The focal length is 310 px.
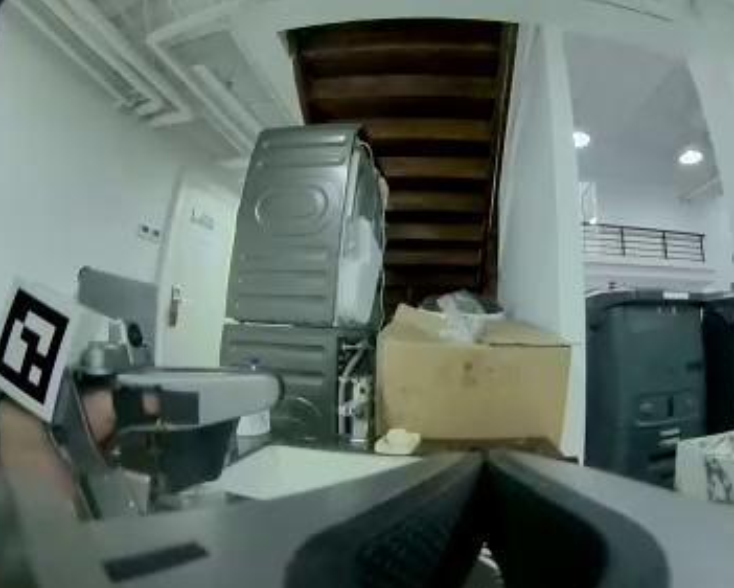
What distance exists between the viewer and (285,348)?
4.086 feet

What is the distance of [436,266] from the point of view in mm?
2777

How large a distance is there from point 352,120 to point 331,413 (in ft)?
6.041

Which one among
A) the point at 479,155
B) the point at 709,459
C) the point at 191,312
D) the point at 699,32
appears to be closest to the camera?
the point at 709,459

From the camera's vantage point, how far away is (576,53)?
145.3 centimetres

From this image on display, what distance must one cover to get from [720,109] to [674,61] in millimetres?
961

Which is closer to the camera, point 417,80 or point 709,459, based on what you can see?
point 709,459

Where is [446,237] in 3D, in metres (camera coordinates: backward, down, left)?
(-2.470, -0.461, -0.622)

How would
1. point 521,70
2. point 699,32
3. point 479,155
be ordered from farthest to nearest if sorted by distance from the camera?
point 479,155, point 521,70, point 699,32

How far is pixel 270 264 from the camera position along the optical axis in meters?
1.307

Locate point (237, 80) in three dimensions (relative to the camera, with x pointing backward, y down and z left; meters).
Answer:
(-2.103, -1.481, 1.020)

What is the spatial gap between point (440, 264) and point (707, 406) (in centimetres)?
219.5

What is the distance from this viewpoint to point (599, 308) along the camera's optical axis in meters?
1.034

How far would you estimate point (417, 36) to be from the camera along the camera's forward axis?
1535 mm

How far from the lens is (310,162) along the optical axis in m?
1.331

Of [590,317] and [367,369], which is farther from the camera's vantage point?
[367,369]

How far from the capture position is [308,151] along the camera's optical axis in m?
1.343

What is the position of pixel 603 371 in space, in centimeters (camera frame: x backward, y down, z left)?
(-99.8, 32.6, -92.2)

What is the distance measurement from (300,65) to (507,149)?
1.651 m

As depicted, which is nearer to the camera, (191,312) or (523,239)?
(523,239)

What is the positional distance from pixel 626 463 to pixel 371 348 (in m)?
1.197

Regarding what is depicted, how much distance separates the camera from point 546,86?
1104 mm

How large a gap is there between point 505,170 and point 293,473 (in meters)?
2.521
